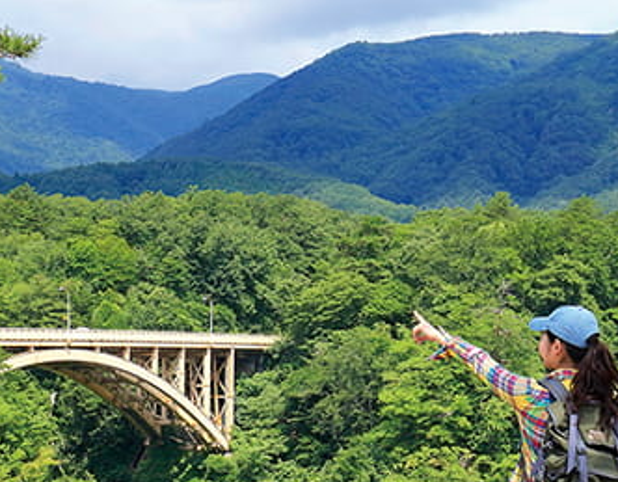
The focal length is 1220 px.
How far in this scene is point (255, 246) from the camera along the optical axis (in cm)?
5767

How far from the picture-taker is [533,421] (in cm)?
336

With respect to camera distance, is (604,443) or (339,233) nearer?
(604,443)

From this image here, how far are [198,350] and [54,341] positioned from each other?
7111 millimetres

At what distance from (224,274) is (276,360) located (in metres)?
10.1

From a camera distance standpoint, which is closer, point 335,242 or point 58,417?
point 58,417

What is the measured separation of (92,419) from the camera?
45.3 m

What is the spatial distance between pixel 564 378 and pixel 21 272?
5211 cm

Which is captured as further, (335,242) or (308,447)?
(335,242)

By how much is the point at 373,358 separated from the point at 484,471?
464 inches

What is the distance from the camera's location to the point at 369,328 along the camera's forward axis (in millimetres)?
45565

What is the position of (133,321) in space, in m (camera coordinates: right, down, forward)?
(-7.24, 3.34, 50.87)

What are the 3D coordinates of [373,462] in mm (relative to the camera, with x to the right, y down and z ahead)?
(1786, 6196, 33690)

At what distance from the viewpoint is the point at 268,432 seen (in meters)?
41.1

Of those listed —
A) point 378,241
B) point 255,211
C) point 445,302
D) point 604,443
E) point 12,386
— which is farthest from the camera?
point 255,211

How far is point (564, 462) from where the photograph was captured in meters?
3.27

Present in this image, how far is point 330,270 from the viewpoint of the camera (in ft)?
178

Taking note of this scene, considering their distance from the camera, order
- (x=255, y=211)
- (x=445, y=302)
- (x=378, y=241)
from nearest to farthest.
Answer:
(x=445, y=302)
(x=378, y=241)
(x=255, y=211)

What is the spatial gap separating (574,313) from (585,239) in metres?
47.9

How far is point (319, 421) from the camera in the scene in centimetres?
4123

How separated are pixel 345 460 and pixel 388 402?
6.93ft

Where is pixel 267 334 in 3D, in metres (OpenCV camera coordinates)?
(-1.84, 4.12, 53.90)

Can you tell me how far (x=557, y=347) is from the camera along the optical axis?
346 centimetres
